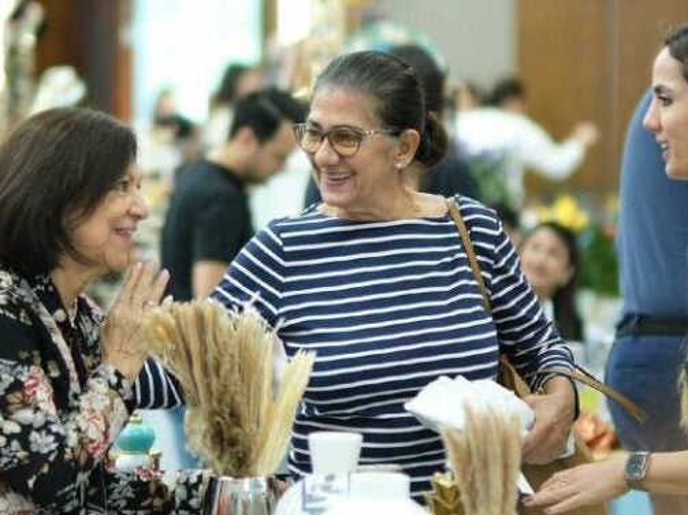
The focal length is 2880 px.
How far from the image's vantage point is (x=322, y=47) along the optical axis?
10.2m

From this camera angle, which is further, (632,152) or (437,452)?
(632,152)

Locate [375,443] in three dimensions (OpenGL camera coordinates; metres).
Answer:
(0.04, -0.23, -3.61)

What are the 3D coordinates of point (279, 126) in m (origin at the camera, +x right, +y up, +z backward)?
(-0.16, 0.32, -7.05)

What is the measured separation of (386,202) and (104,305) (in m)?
6.18

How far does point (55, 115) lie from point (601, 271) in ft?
20.5

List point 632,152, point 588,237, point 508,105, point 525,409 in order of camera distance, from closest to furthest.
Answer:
point 525,409 → point 632,152 → point 588,237 → point 508,105

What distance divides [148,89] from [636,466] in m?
18.8

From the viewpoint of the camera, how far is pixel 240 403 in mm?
3160

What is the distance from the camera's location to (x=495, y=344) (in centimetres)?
371

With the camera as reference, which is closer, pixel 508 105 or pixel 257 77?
pixel 257 77

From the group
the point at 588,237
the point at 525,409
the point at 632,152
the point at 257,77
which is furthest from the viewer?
the point at 257,77

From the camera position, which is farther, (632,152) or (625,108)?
(625,108)

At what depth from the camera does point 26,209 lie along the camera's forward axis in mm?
3174

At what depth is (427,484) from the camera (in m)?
3.65

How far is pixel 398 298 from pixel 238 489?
537 millimetres

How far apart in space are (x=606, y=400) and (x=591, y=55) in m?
12.1

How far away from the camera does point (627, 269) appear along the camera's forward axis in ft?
16.1

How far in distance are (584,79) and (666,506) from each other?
1346cm

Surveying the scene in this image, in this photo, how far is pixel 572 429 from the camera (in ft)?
12.3

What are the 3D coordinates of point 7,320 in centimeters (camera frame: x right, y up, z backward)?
(-36, -7, -310)

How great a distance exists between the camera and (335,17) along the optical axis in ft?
35.3

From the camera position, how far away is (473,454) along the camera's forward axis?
9.56ft
